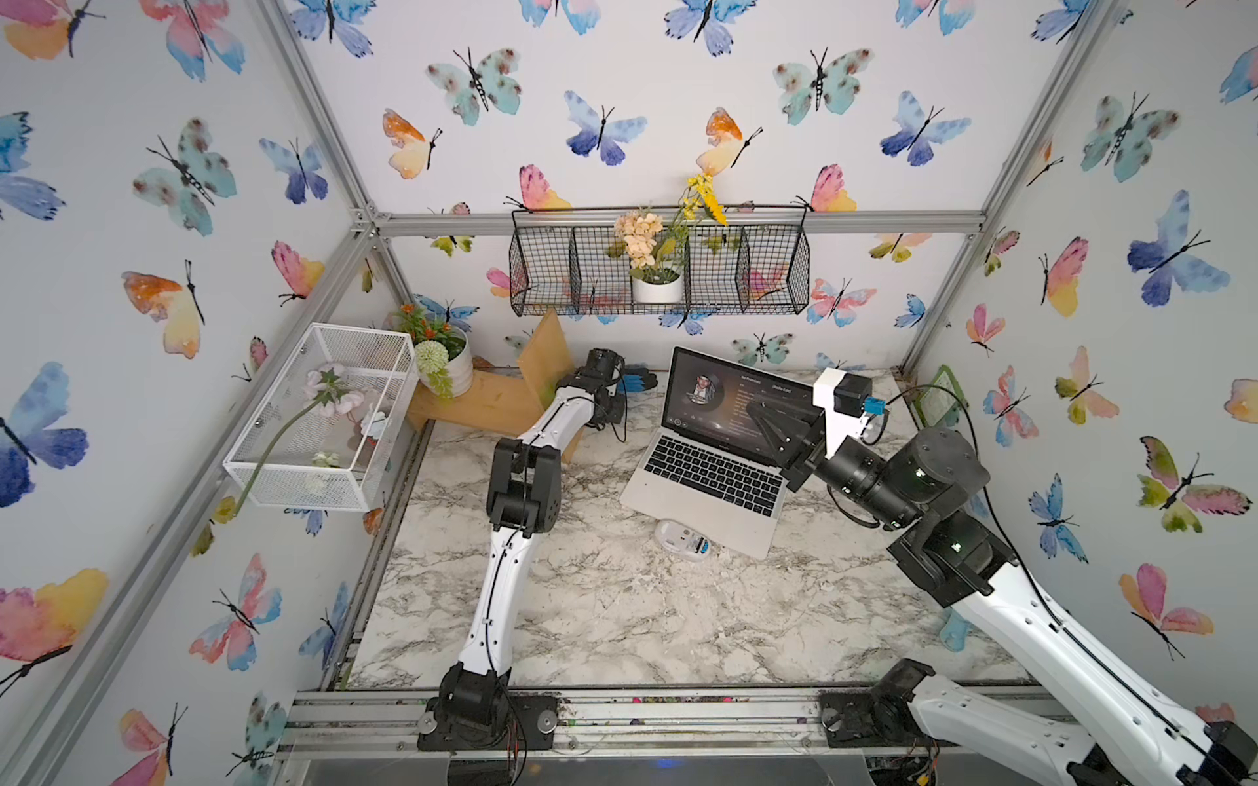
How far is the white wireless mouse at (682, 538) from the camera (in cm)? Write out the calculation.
Physical size: about 10.8 cm
Edge pixels: (655, 527), (709, 549)
Size in the image = sqrt((709 - 655)^2 + (549 - 527)^2) = 58 px
Focal length: about 490 px
Depth = focal length * physical size / size in the image = 490 * 10.8 / 58 = 91.2 cm
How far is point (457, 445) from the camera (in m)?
1.095
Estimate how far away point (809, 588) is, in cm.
88.9
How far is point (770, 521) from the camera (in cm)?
96.7
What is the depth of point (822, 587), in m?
0.893
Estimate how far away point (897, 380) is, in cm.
121.4
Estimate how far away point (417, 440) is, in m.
1.163
